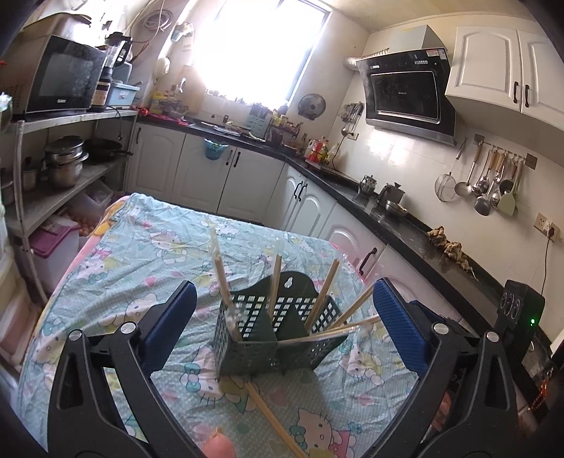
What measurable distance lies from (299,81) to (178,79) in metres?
1.214

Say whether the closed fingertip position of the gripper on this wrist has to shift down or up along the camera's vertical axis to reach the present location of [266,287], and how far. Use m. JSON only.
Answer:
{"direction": "down", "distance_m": 0.047}

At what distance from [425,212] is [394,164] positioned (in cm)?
45.5

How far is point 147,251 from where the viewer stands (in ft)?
1.350

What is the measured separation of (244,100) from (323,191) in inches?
55.15

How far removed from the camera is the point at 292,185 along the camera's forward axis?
5.002 ft

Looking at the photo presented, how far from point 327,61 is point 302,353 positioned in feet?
8.405

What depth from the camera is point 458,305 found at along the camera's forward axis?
1.312 feet

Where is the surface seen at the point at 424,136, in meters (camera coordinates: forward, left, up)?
(1.078, -0.907, 0.560)

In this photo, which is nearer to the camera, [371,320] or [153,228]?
[371,320]

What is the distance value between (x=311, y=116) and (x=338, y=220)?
1.557 m

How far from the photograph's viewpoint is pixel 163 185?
1.510 metres

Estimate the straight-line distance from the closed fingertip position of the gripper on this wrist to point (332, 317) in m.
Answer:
0.221

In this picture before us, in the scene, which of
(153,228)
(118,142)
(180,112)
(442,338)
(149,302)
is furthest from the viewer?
(180,112)

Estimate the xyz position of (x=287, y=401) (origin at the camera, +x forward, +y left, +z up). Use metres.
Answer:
(0.243, -0.009, -0.261)

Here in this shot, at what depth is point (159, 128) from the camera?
1291 millimetres

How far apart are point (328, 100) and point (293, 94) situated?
15.53 inches

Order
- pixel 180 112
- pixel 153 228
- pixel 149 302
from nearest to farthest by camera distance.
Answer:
pixel 149 302, pixel 153 228, pixel 180 112

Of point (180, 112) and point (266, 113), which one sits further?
point (266, 113)

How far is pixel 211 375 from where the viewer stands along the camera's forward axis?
24.4cm

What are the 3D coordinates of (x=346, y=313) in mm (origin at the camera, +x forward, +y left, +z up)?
(285, -93, -127)

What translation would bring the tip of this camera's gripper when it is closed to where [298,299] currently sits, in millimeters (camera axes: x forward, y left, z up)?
(181, -25, -77)

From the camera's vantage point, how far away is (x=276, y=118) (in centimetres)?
193.2

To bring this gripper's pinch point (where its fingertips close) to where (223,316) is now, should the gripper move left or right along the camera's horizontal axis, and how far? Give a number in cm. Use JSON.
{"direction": "left", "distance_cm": 7.0}

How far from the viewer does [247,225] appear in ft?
2.327

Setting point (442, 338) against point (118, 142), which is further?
point (118, 142)

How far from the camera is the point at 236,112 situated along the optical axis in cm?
190.2
